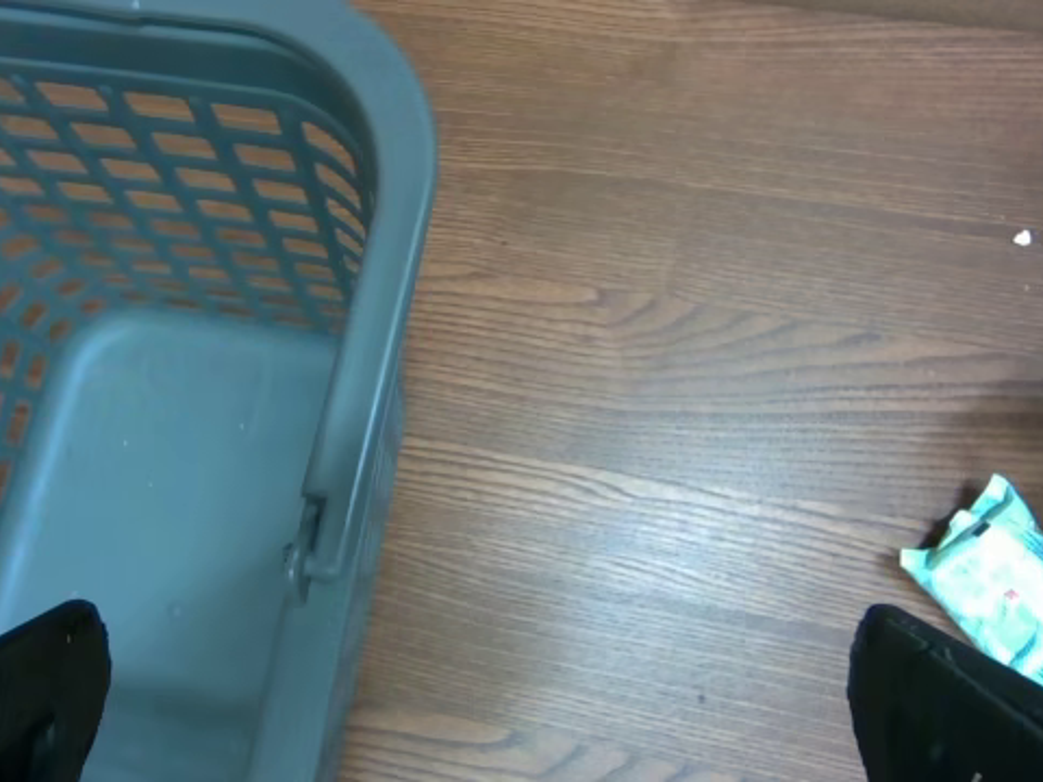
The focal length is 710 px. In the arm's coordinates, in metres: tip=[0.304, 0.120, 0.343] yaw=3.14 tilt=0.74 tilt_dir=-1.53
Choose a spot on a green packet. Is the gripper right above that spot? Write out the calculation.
Green packet: at (1015, 587)
Going straight down, the gripper lands at: (493, 606)
Gap right in the image ≈ 0.293 m
Gap up in the image ≈ 0.012 m
Image right, in the arm's axes = (cos(yaw), sin(yaw)) = (cos(3.14), sin(3.14)) = (-1.000, 0.002)
Image up, in the arm's axes = (-sin(yaw), cos(yaw)) = (-0.002, -1.000)
Move = gap right × image right + gap up × image up = 0.293 × (-1.000, 0.002) + 0.012 × (-0.002, -1.000) = (-0.293, -0.011) m
Goal = tip + move = (0.304, 0.120) + (-0.293, -0.011) = (0.011, 0.109) m
Distance to move = √((-0.293)² + (-0.011)²) = 0.293 m
Lined up (within 0.02 m)? 0.293 ≥ 0.02, so no
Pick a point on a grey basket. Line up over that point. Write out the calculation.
Grey basket: at (103, 192)
Going straight down, the gripper lands at: (493, 606)
Gap right in the image ≈ -0.188 m
Gap up in the image ≈ 0.194 m
Image right, in the arm's axes = (cos(yaw), sin(yaw)) = (cos(3.14), sin(3.14)) = (-1.000, 0.002)
Image up, in the arm's axes = (-sin(yaw), cos(yaw)) = (-0.002, -1.000)
Move = gap right × image right + gap up × image up = -0.188 × (-1.000, 0.002) + 0.194 × (-0.002, -1.000) = (0.188, -0.194) m
Goal = tip + move = (0.304, 0.120) + (0.188, -0.194) = (0.492, -0.074) m
Distance to move = √(0.188² + (-0.194)²) = 0.270 m
Lined up to begin with (within 0.02 m)? 0.270 ≥ 0.02, so no
